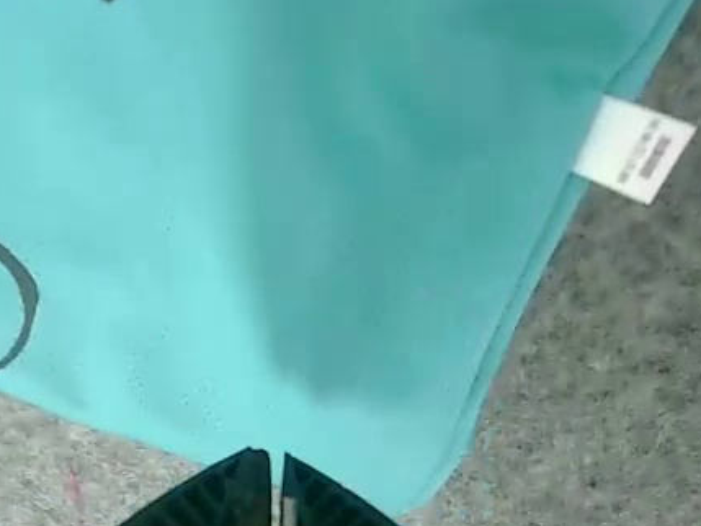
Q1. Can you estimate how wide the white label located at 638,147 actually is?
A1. That'd be about 17 mm.

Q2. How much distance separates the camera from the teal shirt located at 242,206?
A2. Approximately 154 mm.

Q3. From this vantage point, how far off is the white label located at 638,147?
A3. Maybe 144 mm.

